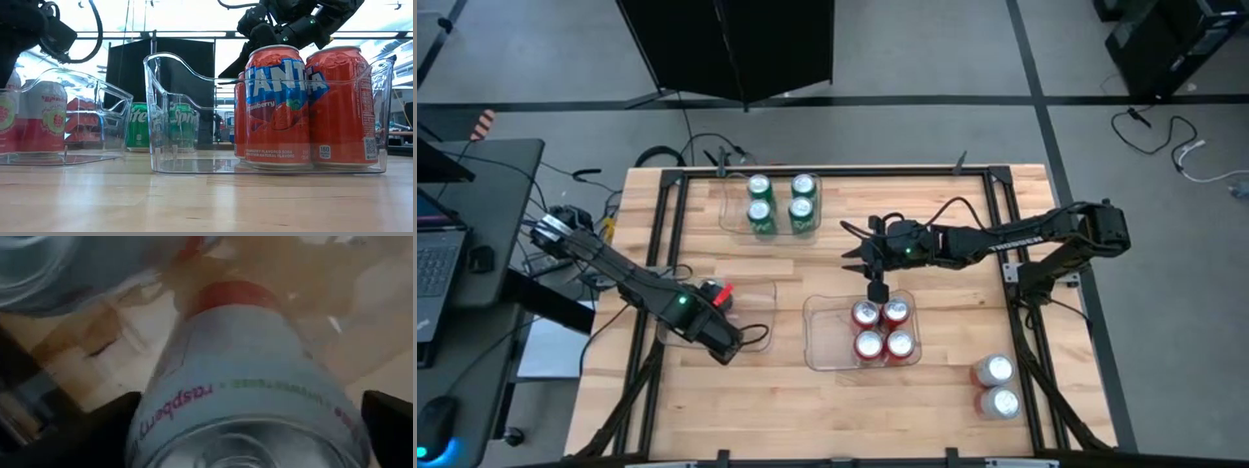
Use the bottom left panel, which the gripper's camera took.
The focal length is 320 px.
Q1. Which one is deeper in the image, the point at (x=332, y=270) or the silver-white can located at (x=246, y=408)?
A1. point at (x=332, y=270)

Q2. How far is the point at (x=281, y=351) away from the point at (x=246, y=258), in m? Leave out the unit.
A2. 0.107

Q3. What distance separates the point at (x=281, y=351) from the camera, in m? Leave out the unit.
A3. 0.084

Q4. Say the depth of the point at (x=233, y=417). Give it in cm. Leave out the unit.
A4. 6.7

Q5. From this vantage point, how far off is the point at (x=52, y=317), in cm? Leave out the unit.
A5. 20.5

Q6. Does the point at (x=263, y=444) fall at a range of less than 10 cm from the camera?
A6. yes

